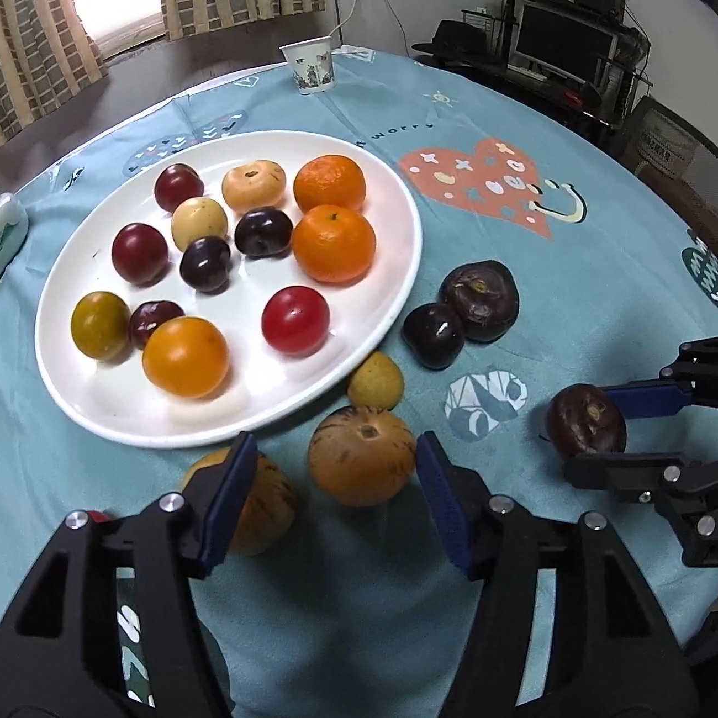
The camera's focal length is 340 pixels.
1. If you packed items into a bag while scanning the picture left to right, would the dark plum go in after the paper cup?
yes
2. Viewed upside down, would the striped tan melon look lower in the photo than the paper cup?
no
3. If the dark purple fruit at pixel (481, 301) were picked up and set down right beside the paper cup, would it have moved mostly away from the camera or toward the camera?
away from the camera
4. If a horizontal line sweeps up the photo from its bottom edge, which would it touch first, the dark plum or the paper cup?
the dark plum
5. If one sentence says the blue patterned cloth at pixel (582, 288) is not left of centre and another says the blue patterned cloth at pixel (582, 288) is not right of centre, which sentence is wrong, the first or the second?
the second
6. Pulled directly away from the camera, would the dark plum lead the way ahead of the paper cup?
no
